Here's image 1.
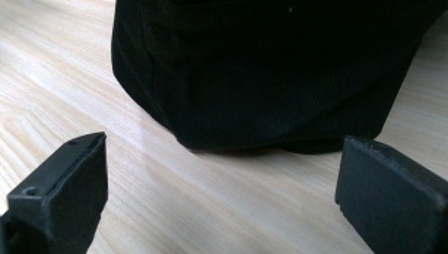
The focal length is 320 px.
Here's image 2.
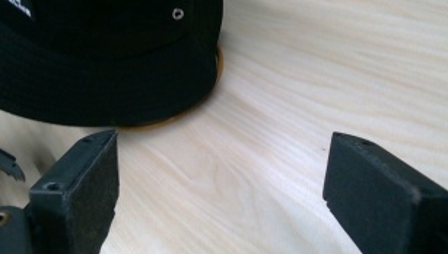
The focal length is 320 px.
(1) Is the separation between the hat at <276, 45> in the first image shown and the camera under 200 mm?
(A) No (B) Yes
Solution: B
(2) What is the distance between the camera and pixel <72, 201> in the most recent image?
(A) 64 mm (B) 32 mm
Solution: A
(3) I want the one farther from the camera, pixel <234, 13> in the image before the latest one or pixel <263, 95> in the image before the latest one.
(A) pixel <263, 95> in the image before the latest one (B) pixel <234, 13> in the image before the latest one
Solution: A
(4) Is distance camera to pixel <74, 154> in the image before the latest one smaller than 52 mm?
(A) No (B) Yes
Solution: A
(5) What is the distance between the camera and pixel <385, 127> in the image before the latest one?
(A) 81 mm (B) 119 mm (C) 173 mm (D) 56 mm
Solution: C
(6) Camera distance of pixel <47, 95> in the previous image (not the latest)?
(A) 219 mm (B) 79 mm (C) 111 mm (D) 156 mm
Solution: A
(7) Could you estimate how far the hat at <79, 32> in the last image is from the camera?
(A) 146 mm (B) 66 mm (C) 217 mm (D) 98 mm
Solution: C
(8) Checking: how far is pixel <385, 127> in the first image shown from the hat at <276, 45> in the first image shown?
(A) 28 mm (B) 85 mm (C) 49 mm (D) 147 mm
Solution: B
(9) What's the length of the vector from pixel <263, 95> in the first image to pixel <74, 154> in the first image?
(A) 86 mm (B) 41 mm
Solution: A
